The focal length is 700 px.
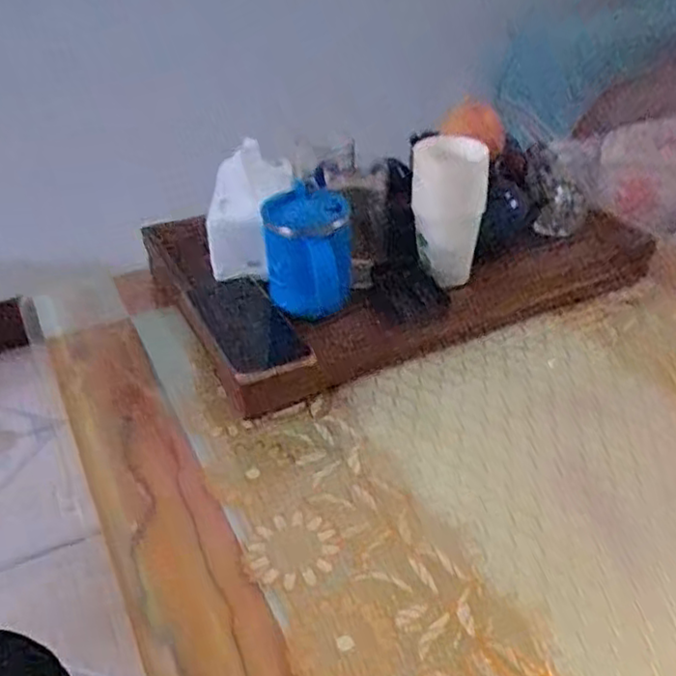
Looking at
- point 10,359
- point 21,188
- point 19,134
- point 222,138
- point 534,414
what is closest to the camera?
point 534,414

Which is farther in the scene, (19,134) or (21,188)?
(21,188)

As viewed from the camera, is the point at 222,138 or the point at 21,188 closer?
the point at 222,138

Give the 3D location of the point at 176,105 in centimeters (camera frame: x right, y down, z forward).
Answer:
(-14.4, -20.7, 62.4)

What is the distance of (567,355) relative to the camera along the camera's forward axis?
72.9cm

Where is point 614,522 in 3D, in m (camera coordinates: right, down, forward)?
(0.219, 0.146, 0.553)

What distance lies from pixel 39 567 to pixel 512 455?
777 millimetres

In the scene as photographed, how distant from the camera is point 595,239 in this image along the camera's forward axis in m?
0.805

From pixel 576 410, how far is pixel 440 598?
242 millimetres

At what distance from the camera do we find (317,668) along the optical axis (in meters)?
0.468

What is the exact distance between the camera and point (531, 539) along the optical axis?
1.791 feet

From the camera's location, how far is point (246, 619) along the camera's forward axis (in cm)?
49.8

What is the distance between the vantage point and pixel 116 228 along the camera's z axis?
3.490 ft

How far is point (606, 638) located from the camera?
1.580ft

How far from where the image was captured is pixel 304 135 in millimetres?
823

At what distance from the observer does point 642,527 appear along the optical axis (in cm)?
54.8

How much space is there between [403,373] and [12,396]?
0.917 meters

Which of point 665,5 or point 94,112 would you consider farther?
point 665,5

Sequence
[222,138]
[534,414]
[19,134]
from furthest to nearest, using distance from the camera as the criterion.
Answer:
[19,134]
[222,138]
[534,414]

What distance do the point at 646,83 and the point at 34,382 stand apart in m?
1.458

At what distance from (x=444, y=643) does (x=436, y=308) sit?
0.359 metres

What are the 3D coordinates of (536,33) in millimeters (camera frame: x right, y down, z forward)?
(299, -459, 1051)

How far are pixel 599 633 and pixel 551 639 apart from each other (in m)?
0.034
